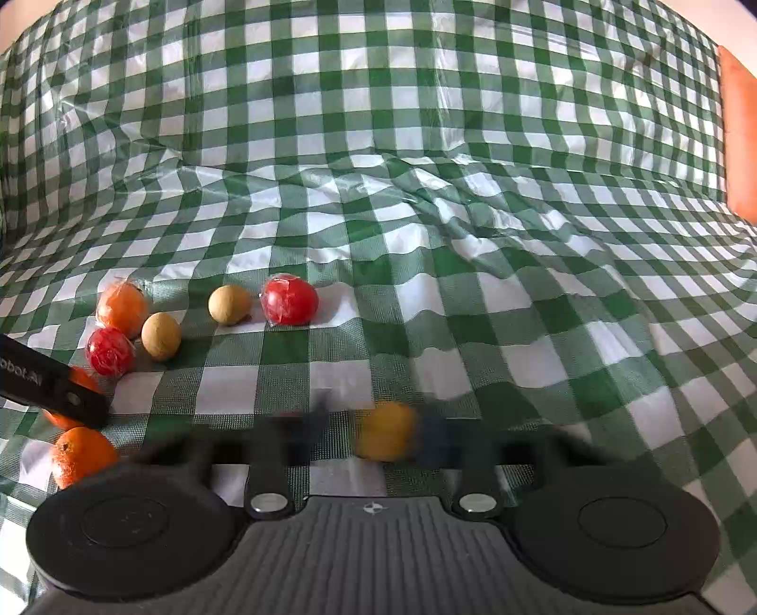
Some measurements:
Picture-wise, is the orange fruit near [90, 458] up or down from the small pale fruit near [161, 331]?
=> down
In this image, would the red fruit near [290, 300] be right or left of the orange fruit near [90, 458]?
=> right
Look at the orange fruit near [90, 458]. Is the small pale fruit near [161, 331] closer to the camera than that, or farther?
=> farther
In image coordinates, must the red fruit near [290, 300] move up or down to reach the orange fruit near [90, 458]?
=> down
quick one: does the red fruit near [290, 300] move right or left to get to the small pale fruit near [161, 331]?
=> left
Does the red fruit near [290, 300] measure wider than 2cm?
=> Yes
To end up at the orange fruit near [90, 458], does the red fruit near [290, 300] have to move farther from the camera or closer to it?
=> closer
